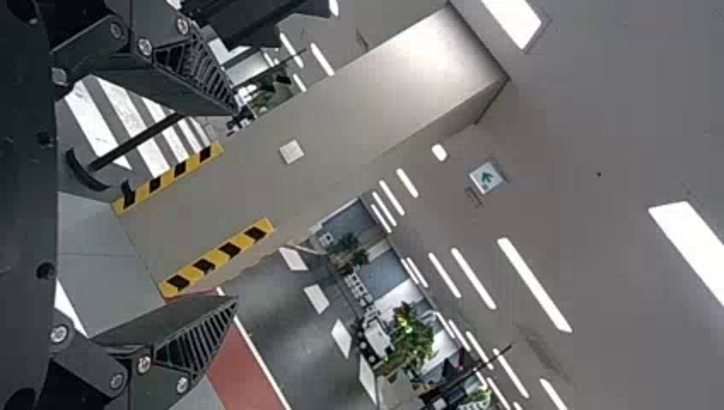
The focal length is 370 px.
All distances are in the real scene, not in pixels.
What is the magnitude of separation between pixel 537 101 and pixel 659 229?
1056 millimetres

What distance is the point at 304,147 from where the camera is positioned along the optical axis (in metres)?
2.467

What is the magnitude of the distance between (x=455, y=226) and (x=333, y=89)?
3.800m

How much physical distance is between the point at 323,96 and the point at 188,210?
1.168 metres

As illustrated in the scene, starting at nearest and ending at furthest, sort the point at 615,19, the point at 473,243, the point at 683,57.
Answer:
the point at 683,57
the point at 615,19
the point at 473,243

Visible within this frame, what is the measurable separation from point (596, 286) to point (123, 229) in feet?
11.869

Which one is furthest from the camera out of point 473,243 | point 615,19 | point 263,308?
point 473,243

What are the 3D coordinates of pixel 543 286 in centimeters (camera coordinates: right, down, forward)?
(195.3, 92.1, 409.8)

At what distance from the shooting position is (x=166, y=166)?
3909 mm

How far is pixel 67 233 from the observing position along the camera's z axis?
6.121 feet

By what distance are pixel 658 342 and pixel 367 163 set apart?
2609mm

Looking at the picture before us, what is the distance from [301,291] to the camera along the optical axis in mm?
6536

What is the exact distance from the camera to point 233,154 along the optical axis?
8.079 feet

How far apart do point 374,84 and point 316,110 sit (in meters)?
0.437

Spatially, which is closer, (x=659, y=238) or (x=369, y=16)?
(x=659, y=238)

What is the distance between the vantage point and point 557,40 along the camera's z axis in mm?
2006

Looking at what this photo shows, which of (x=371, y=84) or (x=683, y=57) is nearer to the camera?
(x=683, y=57)

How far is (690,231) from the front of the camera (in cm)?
190.9

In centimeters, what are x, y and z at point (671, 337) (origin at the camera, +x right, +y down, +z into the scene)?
(217.3, 96.0, 262.9)

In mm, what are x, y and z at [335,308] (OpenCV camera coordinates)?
(-774, 2522, 8889)

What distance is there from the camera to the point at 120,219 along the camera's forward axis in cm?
238.1

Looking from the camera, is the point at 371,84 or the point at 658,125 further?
the point at 371,84

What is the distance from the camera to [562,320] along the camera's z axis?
412.1 cm
